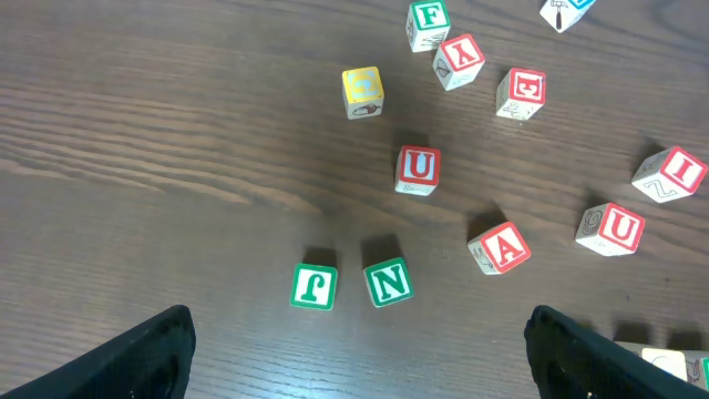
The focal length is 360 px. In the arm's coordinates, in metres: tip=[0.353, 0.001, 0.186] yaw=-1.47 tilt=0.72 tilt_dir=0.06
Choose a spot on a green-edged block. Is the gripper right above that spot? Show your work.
Green-edged block: pixel (388, 278)
Spot straight below the gripper: (344, 308)
Offset right in the picture ~ 0.030 m
Offset up in the picture ~ 0.022 m
Picture right, in the arm's axes = (cos(yaw), sin(yaw)) = (cos(-1.47), sin(-1.47)) = (0.101, -0.995)
Picture up, in the arm's axes = (-sin(yaw), cos(yaw)) = (0.995, 0.101)
Move = offset right * picture right + offset up * picture up = 0.030 * (0.101, -0.995) + 0.022 * (0.995, 0.101) = (0.025, -0.028) m
Goal = tip + move = (0.353, 0.001) + (0.025, -0.028) = (0.378, -0.027) m
Length of the move = sqrt(0.025**2 + (-0.028)**2) = 0.038 m
Lined up (within 0.02 m)? 0.038 >= 0.02, so no
